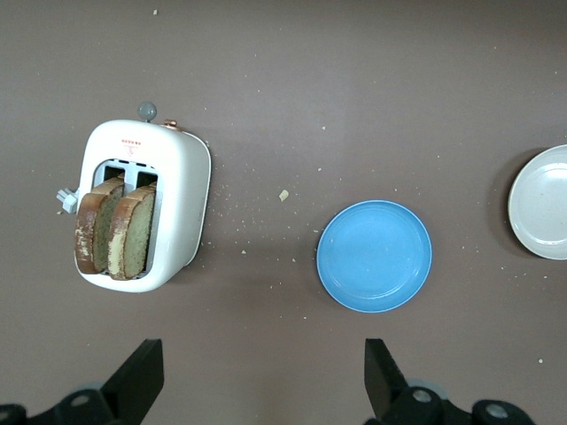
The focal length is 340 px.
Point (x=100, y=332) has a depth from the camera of 62 centimetres.
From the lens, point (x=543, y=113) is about 58 centimetres away.
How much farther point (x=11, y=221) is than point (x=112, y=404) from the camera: 48 centimetres.
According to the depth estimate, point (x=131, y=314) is 62 centimetres from the camera.
